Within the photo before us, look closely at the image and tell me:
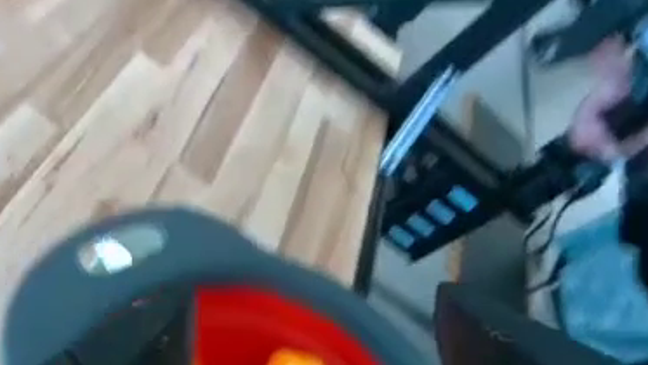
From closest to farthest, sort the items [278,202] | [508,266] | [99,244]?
[99,244], [278,202], [508,266]

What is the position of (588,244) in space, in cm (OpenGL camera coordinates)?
(108.6, -26.0, -245.2)

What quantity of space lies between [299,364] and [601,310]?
2.314 m

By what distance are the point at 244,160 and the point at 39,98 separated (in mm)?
209

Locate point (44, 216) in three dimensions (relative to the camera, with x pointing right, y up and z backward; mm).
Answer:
(-218, -26, -415)

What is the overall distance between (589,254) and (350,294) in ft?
7.973

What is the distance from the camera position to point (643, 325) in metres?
2.091

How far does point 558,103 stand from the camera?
3.873 m

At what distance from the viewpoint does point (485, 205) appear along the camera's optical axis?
87.4 cm

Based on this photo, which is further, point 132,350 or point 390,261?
point 390,261

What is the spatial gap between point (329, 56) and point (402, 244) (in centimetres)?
35.2

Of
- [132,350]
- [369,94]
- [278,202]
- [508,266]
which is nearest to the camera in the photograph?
[132,350]

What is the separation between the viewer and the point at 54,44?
50.9 centimetres

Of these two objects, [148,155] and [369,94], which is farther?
[369,94]

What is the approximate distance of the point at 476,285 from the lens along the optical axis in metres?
2.304

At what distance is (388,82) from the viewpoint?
827mm

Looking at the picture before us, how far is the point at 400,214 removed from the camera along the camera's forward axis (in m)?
0.920

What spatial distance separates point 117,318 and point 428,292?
6.811 ft

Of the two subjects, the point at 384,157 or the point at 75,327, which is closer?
the point at 75,327

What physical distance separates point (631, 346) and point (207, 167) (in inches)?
80.69

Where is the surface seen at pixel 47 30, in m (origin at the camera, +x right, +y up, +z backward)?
(-0.262, 0.144, -0.513)

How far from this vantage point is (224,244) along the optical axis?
0.218 metres

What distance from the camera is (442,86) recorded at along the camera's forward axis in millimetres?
743
